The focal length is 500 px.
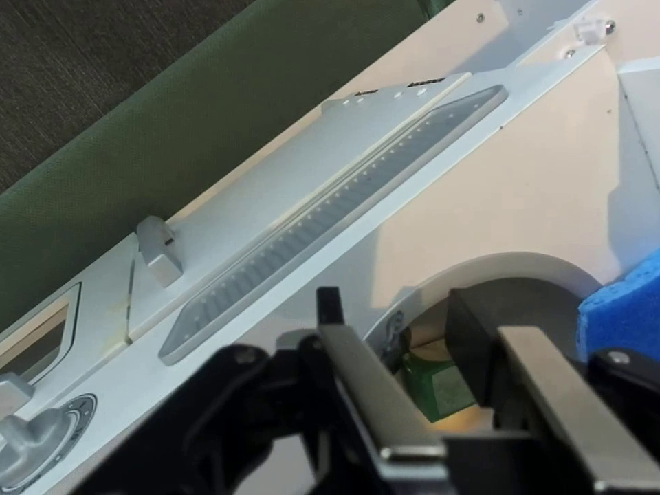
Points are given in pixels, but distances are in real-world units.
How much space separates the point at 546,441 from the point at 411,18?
60.3cm

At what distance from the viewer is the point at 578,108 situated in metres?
0.21

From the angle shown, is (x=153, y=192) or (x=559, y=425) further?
(x=153, y=192)

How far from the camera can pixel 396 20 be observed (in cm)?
60.4

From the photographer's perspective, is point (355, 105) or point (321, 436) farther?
point (355, 105)

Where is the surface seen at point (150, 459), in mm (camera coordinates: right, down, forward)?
(-28, 33, 78)

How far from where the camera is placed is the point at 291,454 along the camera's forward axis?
0.20 m

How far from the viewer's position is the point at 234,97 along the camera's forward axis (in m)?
0.56

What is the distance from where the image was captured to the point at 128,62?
0.89 m

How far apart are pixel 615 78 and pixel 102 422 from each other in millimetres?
244

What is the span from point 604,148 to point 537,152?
0.111 ft

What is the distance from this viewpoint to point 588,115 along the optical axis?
209mm

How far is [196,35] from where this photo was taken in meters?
0.92

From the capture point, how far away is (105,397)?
0.21m

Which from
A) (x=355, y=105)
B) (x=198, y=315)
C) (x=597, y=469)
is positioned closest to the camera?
(x=597, y=469)

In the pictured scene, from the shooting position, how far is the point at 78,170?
0.53 m

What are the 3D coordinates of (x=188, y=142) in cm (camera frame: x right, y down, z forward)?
(-15.9, -11.7, 55.7)

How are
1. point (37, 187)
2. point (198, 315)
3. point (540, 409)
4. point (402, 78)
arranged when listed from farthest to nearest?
point (402, 78) → point (37, 187) → point (198, 315) → point (540, 409)

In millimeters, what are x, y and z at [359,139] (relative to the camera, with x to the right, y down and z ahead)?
(18, -65, 305)

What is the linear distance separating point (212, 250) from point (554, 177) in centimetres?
18.4

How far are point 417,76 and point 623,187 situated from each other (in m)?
0.41

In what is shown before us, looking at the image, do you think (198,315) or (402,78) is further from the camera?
(402,78)

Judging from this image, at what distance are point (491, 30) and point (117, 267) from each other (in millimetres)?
501
